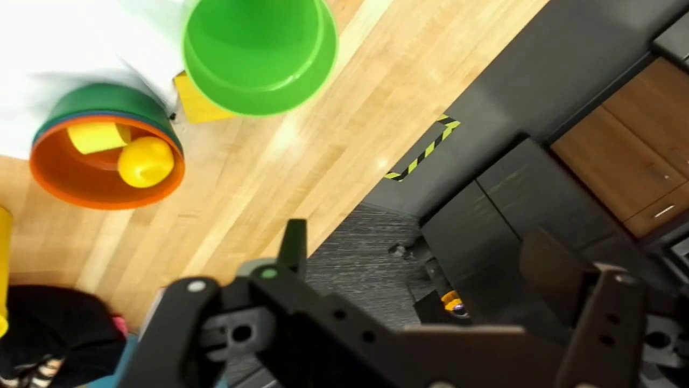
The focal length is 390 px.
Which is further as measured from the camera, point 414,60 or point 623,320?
point 414,60

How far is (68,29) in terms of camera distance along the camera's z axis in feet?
1.020

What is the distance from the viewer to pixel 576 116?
2431 millimetres

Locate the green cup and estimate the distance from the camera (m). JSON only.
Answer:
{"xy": [261, 56], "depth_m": 0.284}

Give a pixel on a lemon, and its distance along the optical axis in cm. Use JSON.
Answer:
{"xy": [145, 161], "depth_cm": 36.8}

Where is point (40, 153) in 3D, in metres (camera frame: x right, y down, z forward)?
(-0.263, -0.035, 0.342)

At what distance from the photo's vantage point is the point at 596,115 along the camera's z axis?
7.362ft

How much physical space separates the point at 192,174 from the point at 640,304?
0.463 meters

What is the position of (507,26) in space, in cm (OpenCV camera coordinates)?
(19.3, -19.9, 46.7)

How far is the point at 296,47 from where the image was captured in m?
0.276

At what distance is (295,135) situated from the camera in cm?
48.9

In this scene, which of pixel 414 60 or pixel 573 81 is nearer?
pixel 414 60

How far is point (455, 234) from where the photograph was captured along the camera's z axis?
283.3cm

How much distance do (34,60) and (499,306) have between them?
8.595 feet

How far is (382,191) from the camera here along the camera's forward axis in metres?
2.436

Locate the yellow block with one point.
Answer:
[196,104]

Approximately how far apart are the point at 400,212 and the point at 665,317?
2606mm

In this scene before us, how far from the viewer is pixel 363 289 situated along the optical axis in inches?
136.16

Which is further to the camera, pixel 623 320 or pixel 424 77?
pixel 424 77

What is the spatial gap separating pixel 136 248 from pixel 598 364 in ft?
1.899
